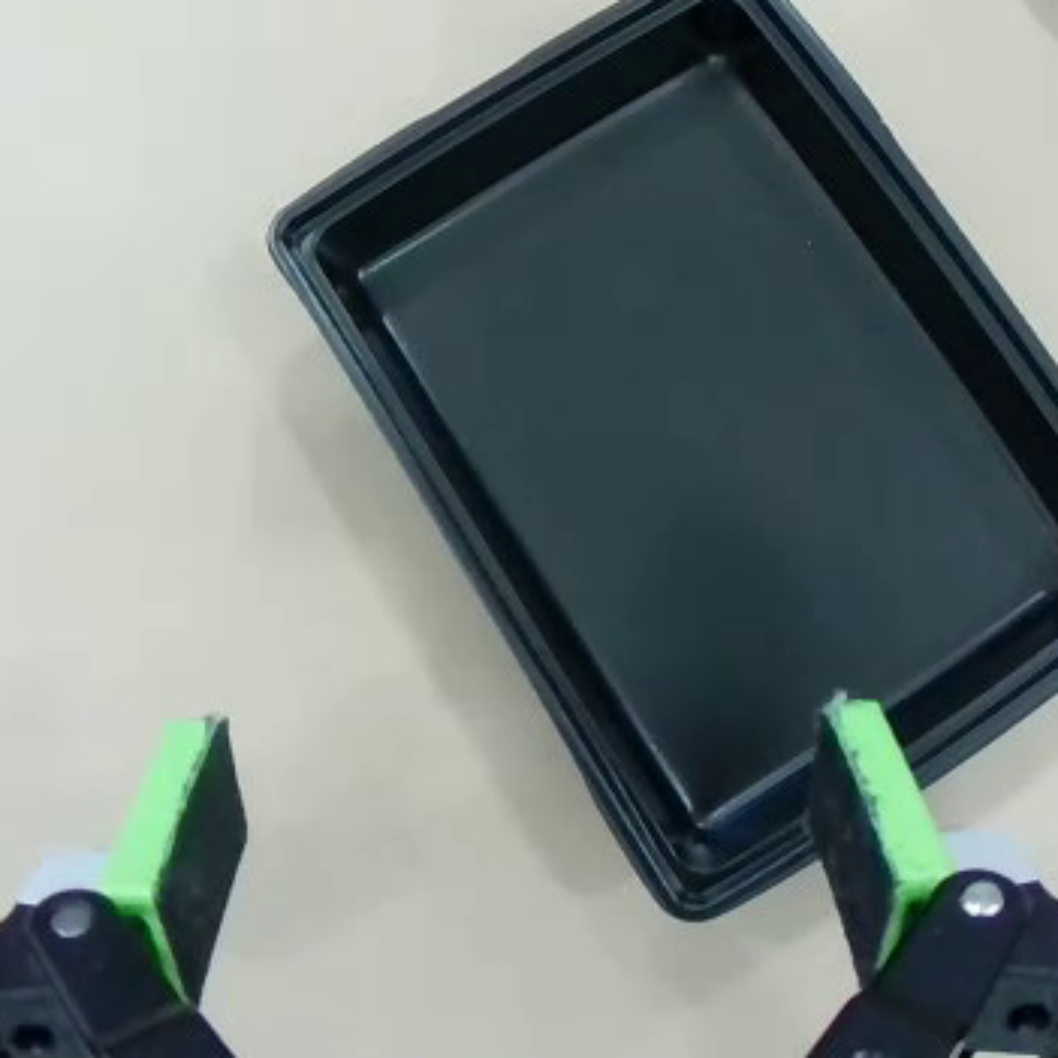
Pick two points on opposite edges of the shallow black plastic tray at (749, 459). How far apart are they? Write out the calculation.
True size ≈ 13.4 cm
Edges: (478, 577), (974, 262)
Size in the image = √((974 - 478)² + (577 - 262)²) = 588 px
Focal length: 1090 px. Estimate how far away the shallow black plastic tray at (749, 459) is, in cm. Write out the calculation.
Distance from the camera = focal length × true size / size in the image = 1090 × 13.4 / 588 = 24.8 cm
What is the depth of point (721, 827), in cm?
23.9
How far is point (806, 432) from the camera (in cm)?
25.9
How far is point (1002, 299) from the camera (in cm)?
23.3
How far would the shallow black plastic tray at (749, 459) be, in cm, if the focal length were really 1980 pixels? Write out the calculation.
Distance from the camera = focal length × true size / size in the image = 1980 × 13.4 / 588 = 45.1 cm
